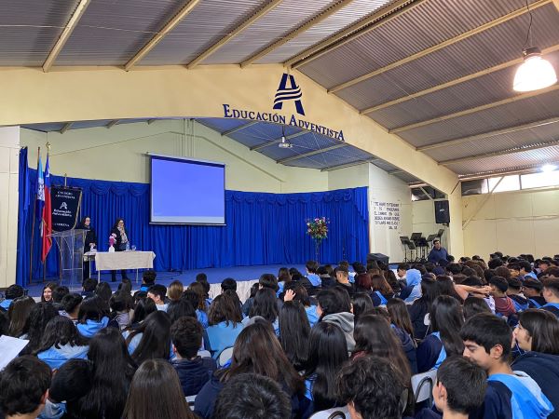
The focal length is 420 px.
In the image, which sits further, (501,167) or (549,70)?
(501,167)

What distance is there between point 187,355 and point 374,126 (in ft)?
31.1

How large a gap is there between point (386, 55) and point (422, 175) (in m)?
4.74

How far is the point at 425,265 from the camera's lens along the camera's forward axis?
634 centimetres

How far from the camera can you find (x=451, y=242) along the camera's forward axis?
13.2 m

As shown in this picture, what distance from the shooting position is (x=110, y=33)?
18.4 ft

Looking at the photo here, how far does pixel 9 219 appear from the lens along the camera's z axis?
21.4 ft

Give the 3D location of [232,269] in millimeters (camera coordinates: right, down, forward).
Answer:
(-1363, 1741, 12273)

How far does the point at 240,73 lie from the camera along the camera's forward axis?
816cm

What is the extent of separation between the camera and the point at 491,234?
13156 millimetres

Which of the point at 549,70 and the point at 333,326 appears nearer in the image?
the point at 333,326

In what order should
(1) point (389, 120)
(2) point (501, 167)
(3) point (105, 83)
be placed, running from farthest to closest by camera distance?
1. (2) point (501, 167)
2. (1) point (389, 120)
3. (3) point (105, 83)

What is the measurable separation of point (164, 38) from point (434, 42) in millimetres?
4656

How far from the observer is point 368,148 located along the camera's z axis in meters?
10.4

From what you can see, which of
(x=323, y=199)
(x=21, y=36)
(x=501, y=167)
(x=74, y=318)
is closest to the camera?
(x=74, y=318)

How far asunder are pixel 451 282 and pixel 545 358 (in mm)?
2041

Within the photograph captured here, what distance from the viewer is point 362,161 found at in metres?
13.8

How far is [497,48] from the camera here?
748cm

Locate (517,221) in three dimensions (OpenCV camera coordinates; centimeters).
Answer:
(714, 35, 1271)

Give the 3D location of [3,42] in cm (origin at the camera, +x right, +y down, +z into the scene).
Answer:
(-335, -203, 514)

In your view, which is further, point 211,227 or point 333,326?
point 211,227

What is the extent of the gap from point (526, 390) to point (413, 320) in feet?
7.11

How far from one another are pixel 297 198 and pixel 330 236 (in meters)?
1.80
